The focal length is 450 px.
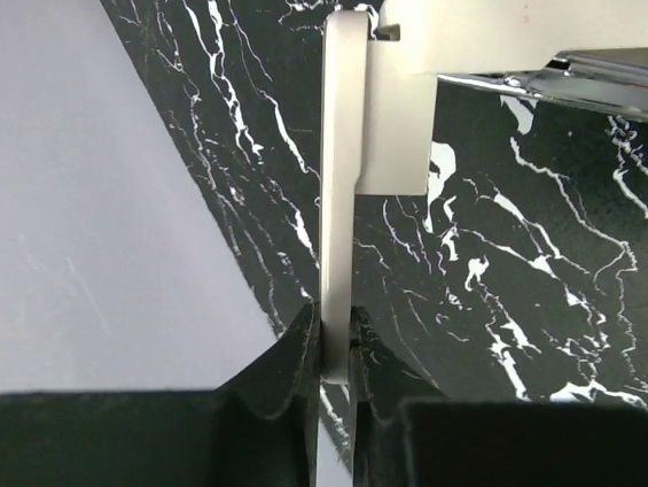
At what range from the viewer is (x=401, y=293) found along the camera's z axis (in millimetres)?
275

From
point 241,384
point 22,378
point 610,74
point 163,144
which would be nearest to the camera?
point 241,384

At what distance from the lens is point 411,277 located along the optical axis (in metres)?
0.265

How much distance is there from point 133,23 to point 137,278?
0.743 ft

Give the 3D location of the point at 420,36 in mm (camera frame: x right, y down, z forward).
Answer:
(23, -49, 106)

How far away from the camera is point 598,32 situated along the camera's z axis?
9.5cm

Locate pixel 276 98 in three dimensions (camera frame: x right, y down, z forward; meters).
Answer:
(-0.031, -0.096, 0.297)

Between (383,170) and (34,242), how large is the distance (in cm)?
36.8

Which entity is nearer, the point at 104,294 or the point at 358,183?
the point at 358,183

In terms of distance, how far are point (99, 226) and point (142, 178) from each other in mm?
65

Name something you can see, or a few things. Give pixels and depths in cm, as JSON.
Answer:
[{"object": "shiny metal rail", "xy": [615, 84], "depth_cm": 10.9}]

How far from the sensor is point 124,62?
446 mm

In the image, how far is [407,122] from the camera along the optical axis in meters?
0.113

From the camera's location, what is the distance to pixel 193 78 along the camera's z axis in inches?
14.24

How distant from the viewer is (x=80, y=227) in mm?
401

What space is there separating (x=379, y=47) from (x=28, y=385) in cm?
37.2

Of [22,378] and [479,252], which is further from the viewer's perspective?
[22,378]

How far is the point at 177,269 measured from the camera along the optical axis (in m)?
0.431
